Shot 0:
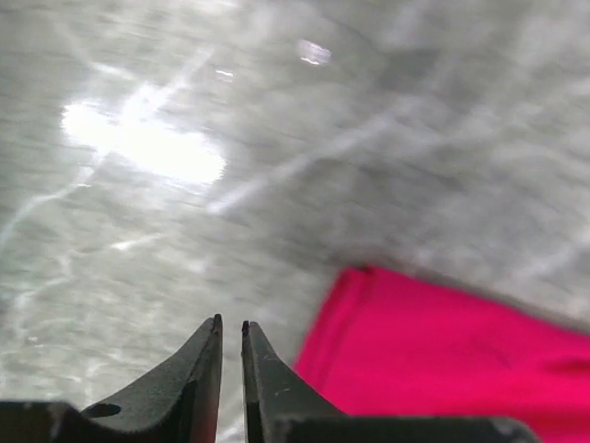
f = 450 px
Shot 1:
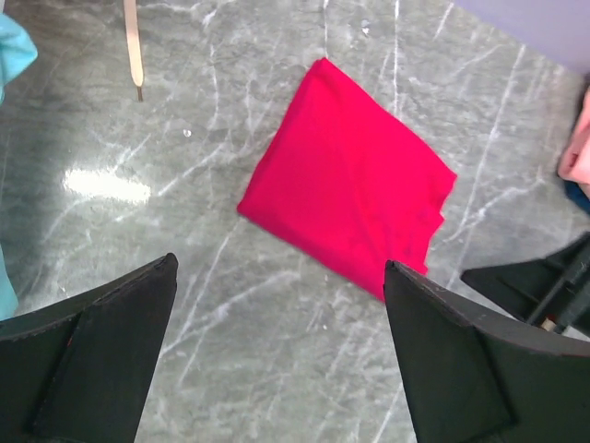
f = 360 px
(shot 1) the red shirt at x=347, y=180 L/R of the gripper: Right.
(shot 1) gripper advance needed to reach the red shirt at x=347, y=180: 0.20 m.
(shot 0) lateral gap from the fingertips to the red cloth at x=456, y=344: 0.10 m right.
